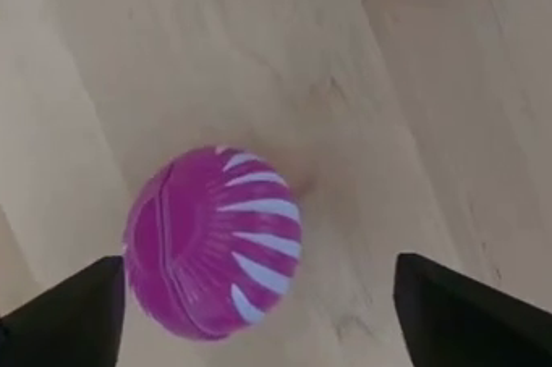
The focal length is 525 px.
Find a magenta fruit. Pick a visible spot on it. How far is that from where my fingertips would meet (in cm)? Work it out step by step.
Where the fingertips would meet: pixel (258, 275), depth ≈ 10.9 cm
Magenta fruit: pixel (214, 264), depth ≈ 13.4 cm
Forward = object depth - fingertip depth = 13.4 - 10.9 = 2.5 cm
Right of the fingertips ≈ -0.9 cm
Down from the fingertips ≈ 0.1 cm
Distance = √(forward² + right² + down²) = √(2.5² + (-0.9)² + 0.1²) = 2.7 cm
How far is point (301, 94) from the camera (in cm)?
17.0
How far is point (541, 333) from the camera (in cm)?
6.9
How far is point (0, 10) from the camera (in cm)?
17.8
